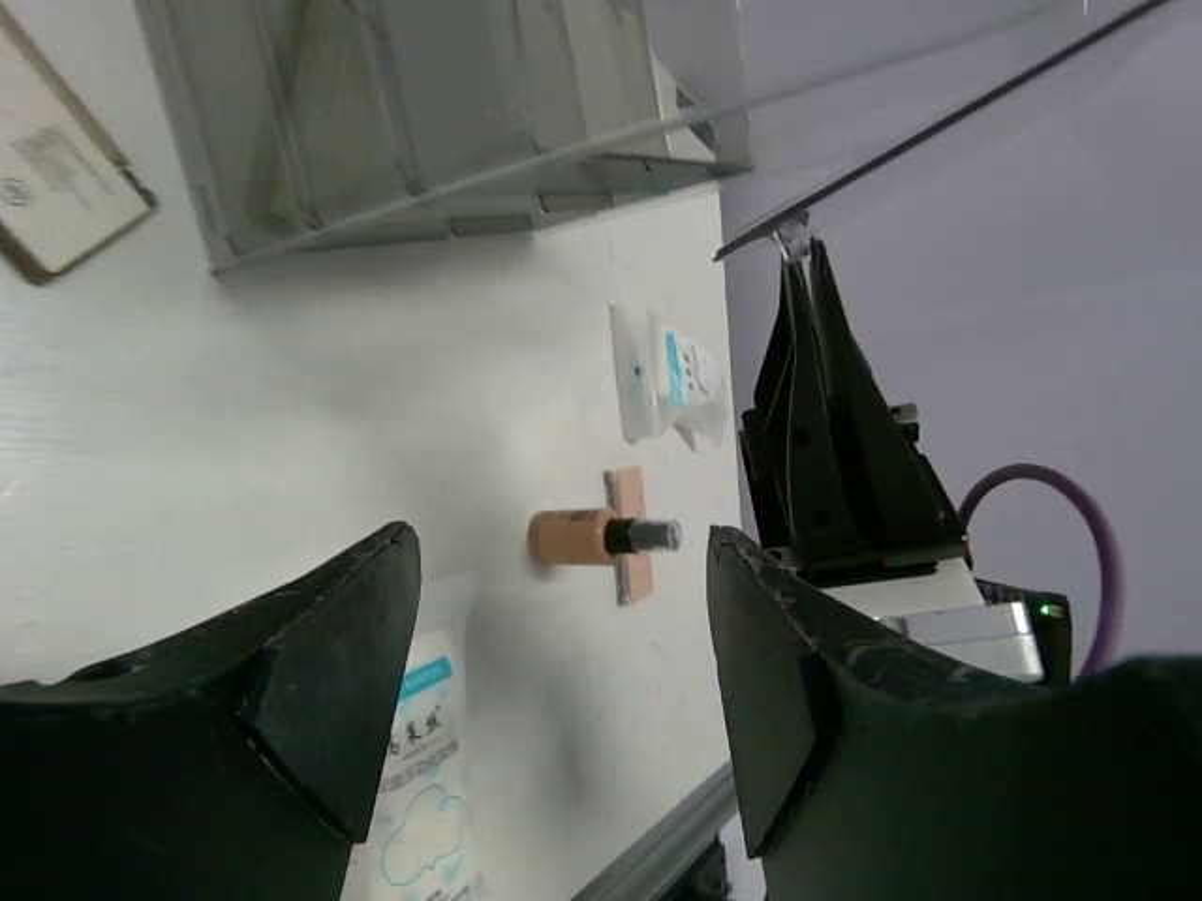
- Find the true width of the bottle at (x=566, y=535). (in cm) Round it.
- 3 centimeters
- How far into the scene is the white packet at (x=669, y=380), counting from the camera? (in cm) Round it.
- 60 centimeters
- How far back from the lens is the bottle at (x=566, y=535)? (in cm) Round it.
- 46 centimeters
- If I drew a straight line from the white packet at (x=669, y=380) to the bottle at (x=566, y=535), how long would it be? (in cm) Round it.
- 20 centimeters
